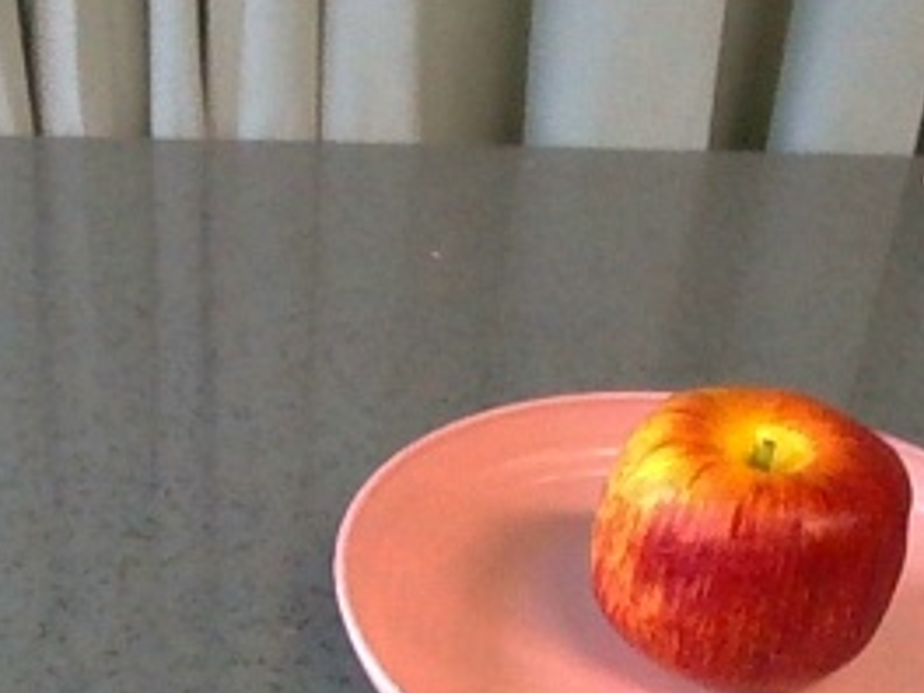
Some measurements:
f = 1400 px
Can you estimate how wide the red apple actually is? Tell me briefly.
My estimate is 6.6cm.
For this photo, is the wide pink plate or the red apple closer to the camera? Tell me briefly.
Pretty sure it's the red apple.
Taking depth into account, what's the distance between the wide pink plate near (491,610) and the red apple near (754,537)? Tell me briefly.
About 8.2cm.
